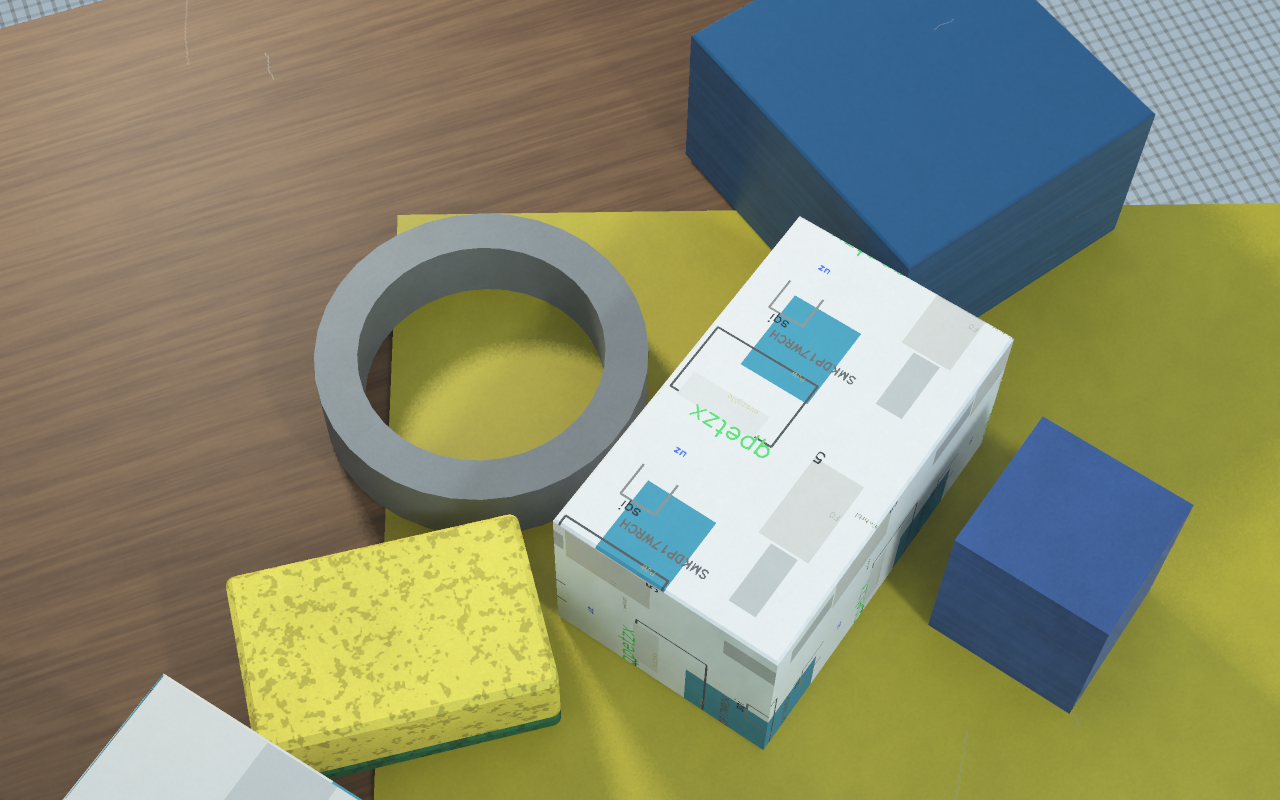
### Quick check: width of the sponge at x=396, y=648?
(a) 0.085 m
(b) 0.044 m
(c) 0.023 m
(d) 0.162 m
(a)

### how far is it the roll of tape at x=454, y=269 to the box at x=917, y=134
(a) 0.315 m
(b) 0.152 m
(b)

